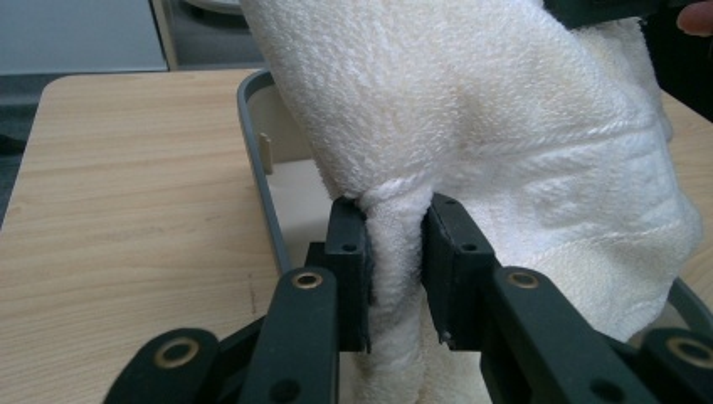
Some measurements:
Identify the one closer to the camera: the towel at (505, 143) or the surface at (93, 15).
Looks like the towel at (505, 143).

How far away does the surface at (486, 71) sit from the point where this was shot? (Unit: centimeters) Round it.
Estimated at 10 cm.

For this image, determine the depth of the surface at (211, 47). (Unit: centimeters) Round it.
Depth: 148 cm.

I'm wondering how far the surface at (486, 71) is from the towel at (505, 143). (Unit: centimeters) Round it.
It comes to 2 cm.

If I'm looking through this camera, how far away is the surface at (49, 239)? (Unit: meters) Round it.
Roughly 0.25 m from the viewpoint.

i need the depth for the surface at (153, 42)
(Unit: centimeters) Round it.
117 cm or so.

